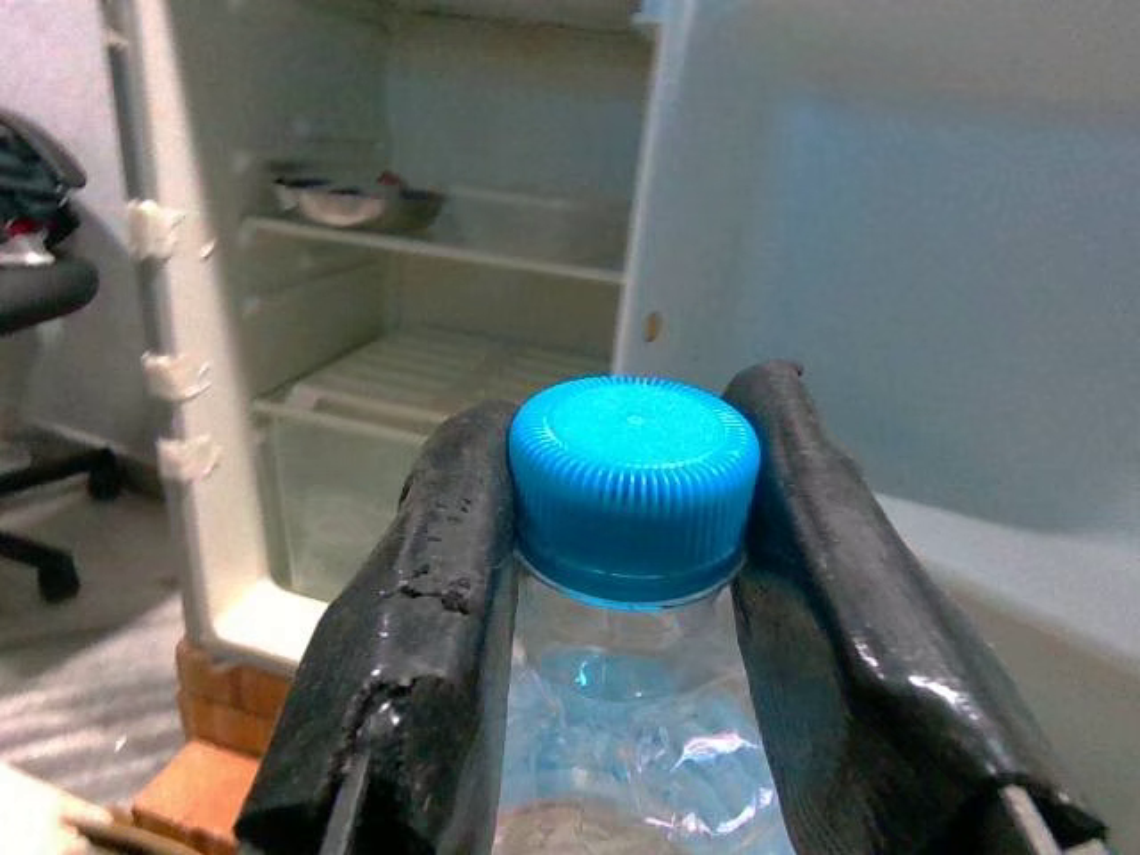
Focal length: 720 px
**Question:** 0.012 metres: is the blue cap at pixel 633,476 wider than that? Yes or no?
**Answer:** Yes

